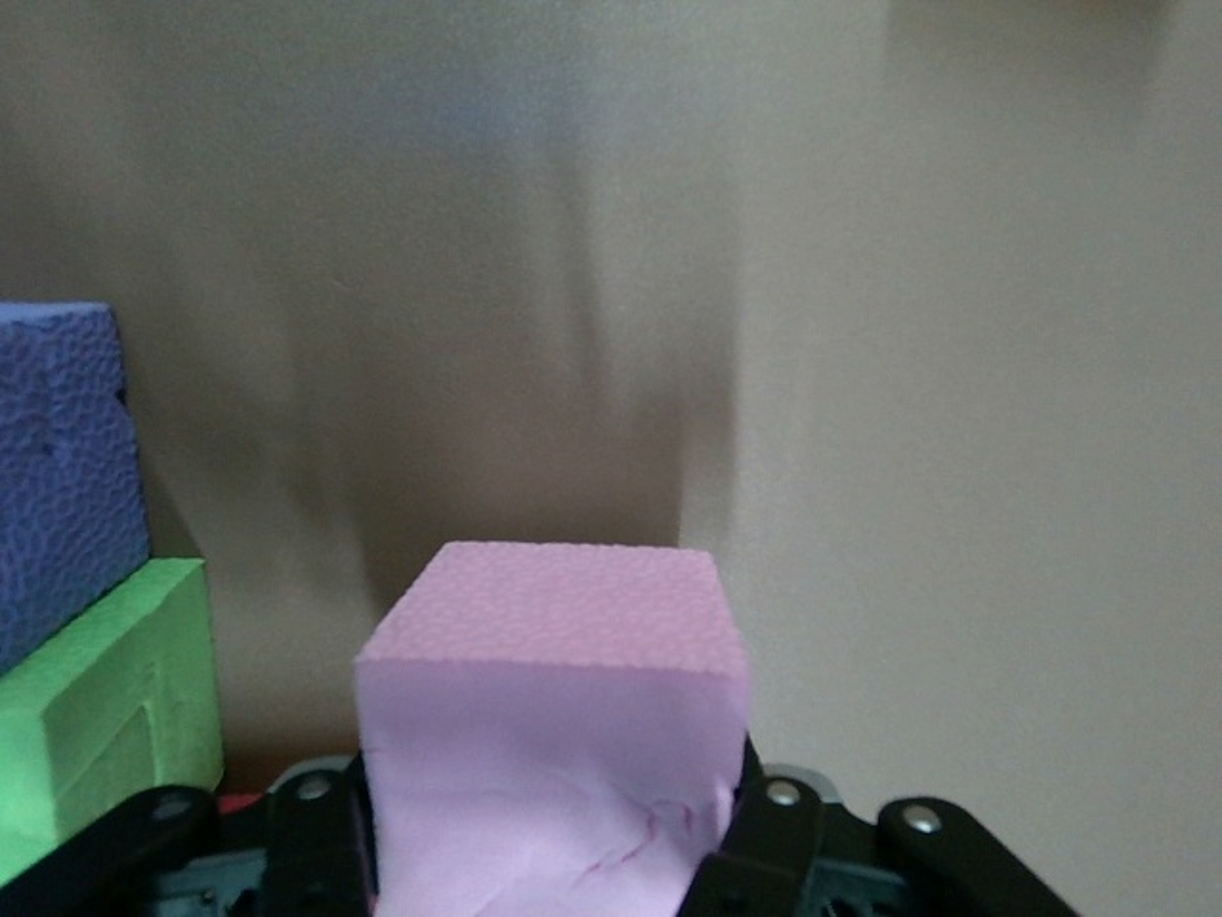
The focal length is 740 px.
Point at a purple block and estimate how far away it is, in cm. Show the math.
Pixel: (60, 480)
Edge pixels: (75, 302), (75, 616)
Apparent size = 616 - 302 = 314 px
Real size ≈ 6.1 cm
Depth = focal length · real size / apparent size = 740 · 6.1 / 314 = 14.4 cm
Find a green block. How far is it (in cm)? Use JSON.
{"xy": [105, 709], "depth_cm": 13.6}
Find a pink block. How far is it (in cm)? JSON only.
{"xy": [552, 728], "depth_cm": 11.1}
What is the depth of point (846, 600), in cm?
19.3
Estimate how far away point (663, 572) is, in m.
0.146
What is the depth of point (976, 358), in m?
0.178
